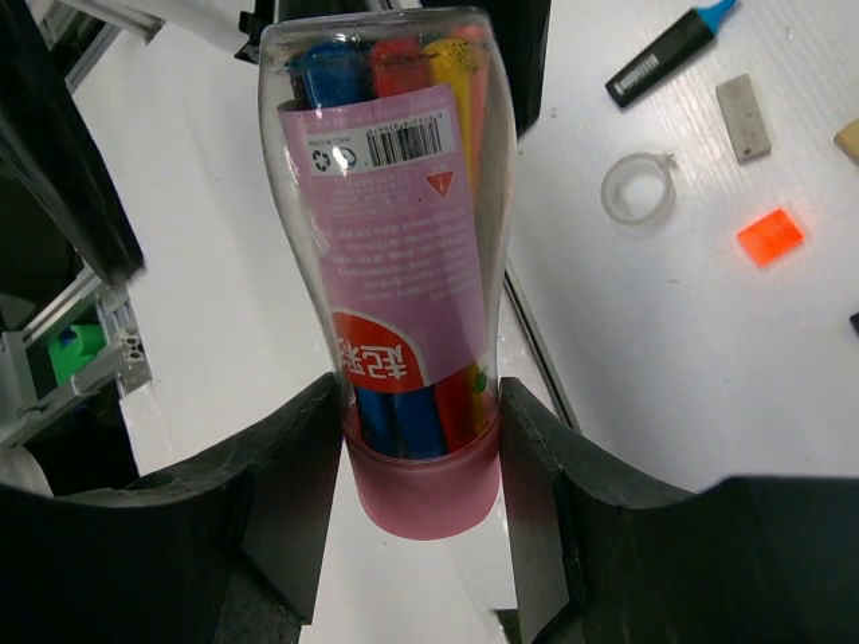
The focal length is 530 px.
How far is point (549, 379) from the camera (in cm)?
43.2
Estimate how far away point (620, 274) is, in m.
0.401
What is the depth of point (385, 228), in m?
0.093
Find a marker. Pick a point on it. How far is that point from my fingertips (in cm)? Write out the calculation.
Where the fingertips would meet: at (420, 386), depth: about 14.9 cm
Marker: at (693, 32), depth: about 36.0 cm
Forward = object depth - fingertip depth = 36.0 - 14.9 = 21.1 cm
Right of the fingertips: about 18.0 cm
Down from the fingertips: about -21.6 cm
Total distance = sqrt(forward^2 + right^2 + down^2) = sqrt(21.1^2 + 18.0^2 + (-21.6)^2) = 35.2 cm
